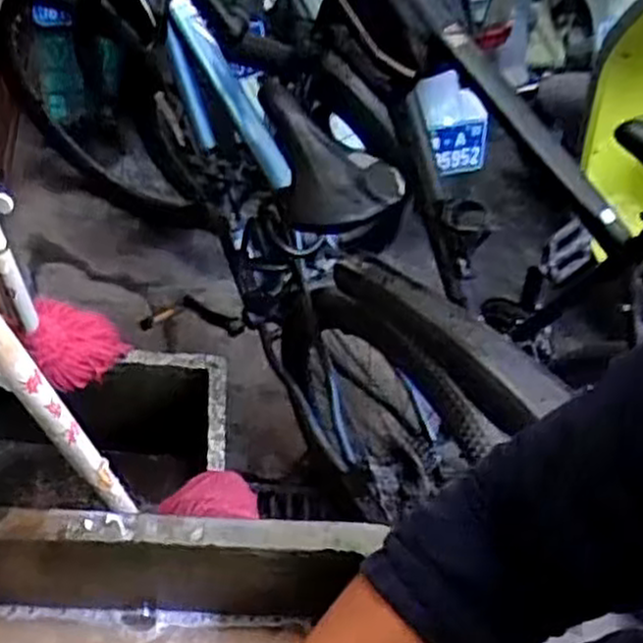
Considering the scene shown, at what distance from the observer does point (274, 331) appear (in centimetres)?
145.2

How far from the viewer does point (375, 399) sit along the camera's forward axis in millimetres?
1373

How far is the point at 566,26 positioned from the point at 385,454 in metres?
1.169

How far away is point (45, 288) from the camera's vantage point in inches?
70.23

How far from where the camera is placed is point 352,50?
1231mm

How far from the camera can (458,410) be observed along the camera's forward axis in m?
1.002

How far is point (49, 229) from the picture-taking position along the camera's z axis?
1812 mm

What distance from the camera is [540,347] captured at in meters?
1.399

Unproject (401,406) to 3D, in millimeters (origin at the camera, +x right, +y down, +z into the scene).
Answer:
(129, 149, 1348)

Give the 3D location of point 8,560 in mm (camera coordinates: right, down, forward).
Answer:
(-288, 218, 668)

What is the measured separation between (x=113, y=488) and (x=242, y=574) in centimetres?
17.8

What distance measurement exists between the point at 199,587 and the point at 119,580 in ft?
0.271

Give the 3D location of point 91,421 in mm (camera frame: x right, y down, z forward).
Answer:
(-366, 158, 1217)

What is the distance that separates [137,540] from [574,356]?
84.7 cm

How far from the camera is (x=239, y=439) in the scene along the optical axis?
1589mm

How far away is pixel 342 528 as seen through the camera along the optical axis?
0.732 m
